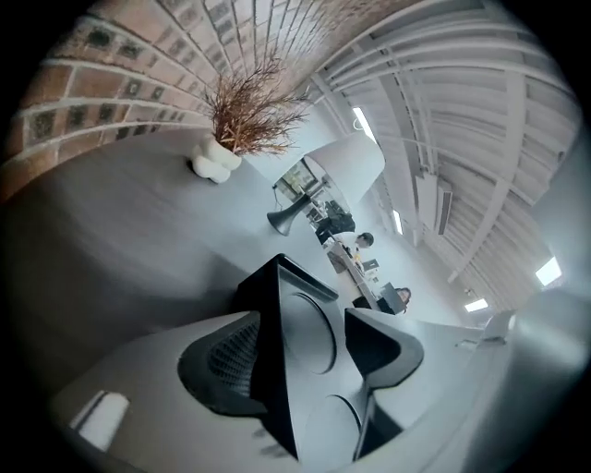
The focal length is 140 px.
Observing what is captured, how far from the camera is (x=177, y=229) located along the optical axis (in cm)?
14.7

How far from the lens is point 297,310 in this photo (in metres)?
0.123

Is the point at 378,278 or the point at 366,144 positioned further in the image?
the point at 378,278

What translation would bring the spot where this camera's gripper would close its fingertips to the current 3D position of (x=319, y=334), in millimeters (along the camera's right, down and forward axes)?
(12, 43, 11)

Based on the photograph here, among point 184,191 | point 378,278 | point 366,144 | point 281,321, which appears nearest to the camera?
point 281,321

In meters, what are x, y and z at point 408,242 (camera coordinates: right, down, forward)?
(3.467, 0.150, 3.743)

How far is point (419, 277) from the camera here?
3.224 metres

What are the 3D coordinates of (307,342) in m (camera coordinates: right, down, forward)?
(0.007, 0.090, 0.103)

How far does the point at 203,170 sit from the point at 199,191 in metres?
0.054

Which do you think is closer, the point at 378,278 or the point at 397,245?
the point at 378,278

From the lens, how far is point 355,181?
318mm

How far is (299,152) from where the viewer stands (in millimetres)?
3072

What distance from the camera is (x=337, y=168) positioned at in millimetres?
298

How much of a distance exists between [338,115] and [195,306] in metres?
3.489

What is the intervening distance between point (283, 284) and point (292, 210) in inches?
12.31

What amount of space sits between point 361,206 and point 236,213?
4826 millimetres

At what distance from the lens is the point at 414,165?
1.986 m

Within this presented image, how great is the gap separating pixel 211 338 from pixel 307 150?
372.4cm

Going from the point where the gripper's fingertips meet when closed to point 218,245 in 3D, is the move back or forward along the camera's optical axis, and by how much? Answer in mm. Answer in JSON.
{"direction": "forward", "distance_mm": 84}

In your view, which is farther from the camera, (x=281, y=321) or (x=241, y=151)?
(x=241, y=151)

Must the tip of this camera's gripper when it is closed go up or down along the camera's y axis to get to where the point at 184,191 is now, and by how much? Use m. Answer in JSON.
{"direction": "up", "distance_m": 0.131}

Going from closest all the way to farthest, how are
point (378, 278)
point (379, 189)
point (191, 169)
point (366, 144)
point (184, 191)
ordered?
1. point (184, 191)
2. point (191, 169)
3. point (366, 144)
4. point (378, 278)
5. point (379, 189)

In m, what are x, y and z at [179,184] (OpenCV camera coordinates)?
(-0.206, -0.093, 0.189)

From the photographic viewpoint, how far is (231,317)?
94mm

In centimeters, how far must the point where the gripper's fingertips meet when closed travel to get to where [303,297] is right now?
3.8

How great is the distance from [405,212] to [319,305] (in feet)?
14.329

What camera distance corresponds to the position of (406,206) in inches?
120.98
